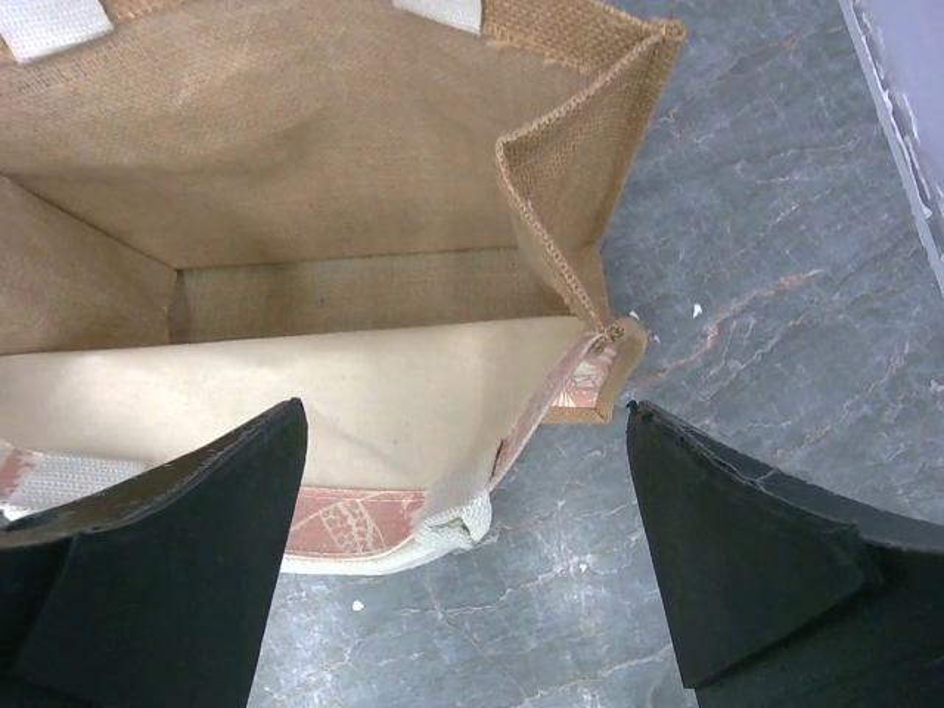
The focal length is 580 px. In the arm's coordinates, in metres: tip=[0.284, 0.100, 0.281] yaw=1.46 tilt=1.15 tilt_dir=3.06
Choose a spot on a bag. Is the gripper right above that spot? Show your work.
Bag: pixel (335, 205)
Going straight down, the gripper lands at: (478, 450)
Gap right in the picture ≈ -0.100 m
Gap up in the picture ≈ 0.173 m
Picture right, in the arm's axes = (cos(yaw), sin(yaw)) = (cos(1.46), sin(1.46)) = (0.111, 0.994)
Picture up, in the arm's axes = (-sin(yaw), cos(yaw)) = (-0.994, 0.111)
Move = gap right × picture right + gap up × picture up = -0.100 × (0.111, 0.994) + 0.173 × (-0.994, 0.111) = (-0.183, -0.080) m
New position = tip + move = (0.284, 0.100) + (-0.183, -0.080) = (0.101, 0.020) m
Length of the move = √((-0.183)² + (-0.080)²) = 0.200 m
Lined up (within 0.02 m)? 0.200 ≥ 0.02, so no
